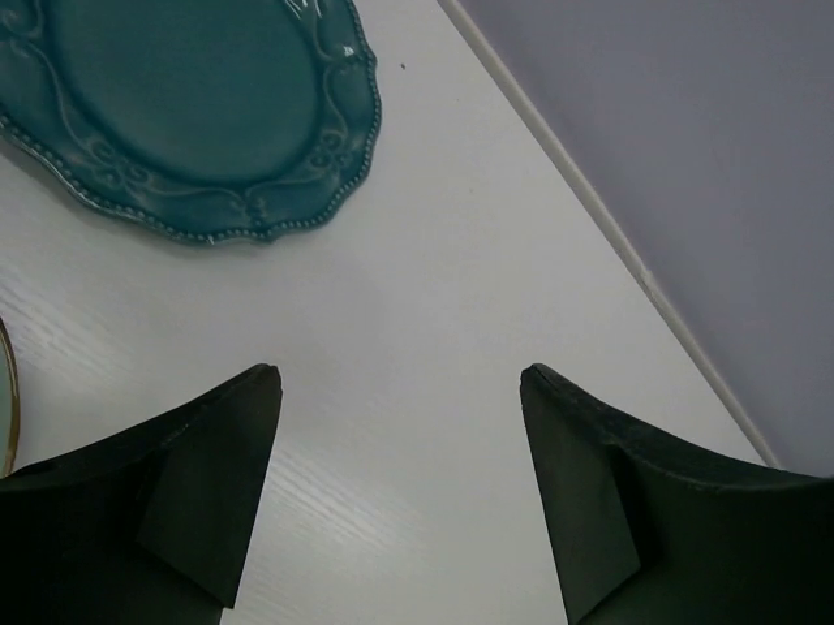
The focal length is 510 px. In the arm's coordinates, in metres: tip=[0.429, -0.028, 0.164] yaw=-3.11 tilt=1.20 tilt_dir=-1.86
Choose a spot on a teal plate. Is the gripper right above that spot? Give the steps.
Teal plate: at (198, 120)
Spot straight below the gripper: (233, 394)
Gap right in the picture ≈ -0.032 m
Gap up in the picture ≈ 0.135 m
Picture right, in the arm's axes = (cos(yaw), sin(yaw)) = (cos(-3.11), sin(-3.11)) = (-1.000, -0.032)
Picture up, in the arm's axes = (-sin(yaw), cos(yaw)) = (0.032, -1.000)
Move = gap right · picture right + gap up · picture up = -0.032 · (-1.000, -0.032) + 0.135 · (0.032, -1.000) = (0.036, -0.134) m
Target = tip + move = (0.429, -0.028) + (0.036, -0.134) = (0.465, -0.162) m
Length of the move = √(0.036² + (-0.134)²) = 0.139 m
Lined up (within 0.02 m)? 0.139 ≥ 0.02, so no
